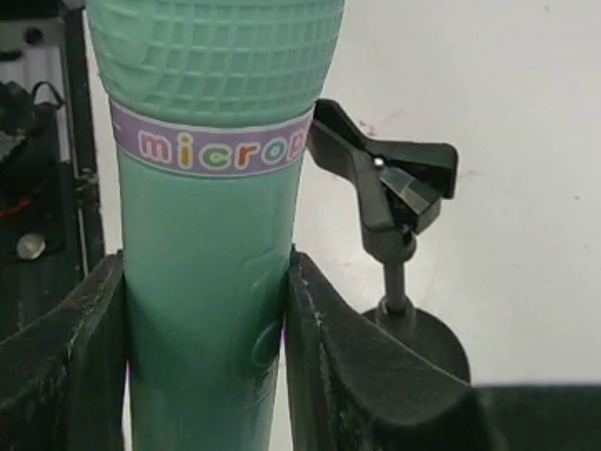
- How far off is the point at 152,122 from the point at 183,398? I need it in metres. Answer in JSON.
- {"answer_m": 0.059}
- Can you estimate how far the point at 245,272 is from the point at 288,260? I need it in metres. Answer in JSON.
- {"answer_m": 0.016}
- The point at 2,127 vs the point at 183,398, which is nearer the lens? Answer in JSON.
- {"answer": "point at 183,398"}
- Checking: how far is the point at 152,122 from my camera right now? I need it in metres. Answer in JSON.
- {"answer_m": 0.102}
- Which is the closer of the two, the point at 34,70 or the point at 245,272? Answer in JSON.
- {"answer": "point at 245,272"}
